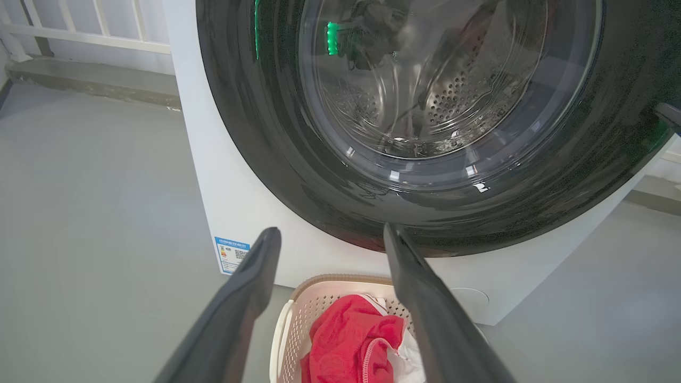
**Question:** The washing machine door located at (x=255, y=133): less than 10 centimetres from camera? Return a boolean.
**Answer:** False

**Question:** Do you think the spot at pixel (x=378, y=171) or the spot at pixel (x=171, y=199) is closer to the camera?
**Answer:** The spot at pixel (x=378, y=171).

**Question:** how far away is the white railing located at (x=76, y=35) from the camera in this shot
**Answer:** 87.5 centimetres.

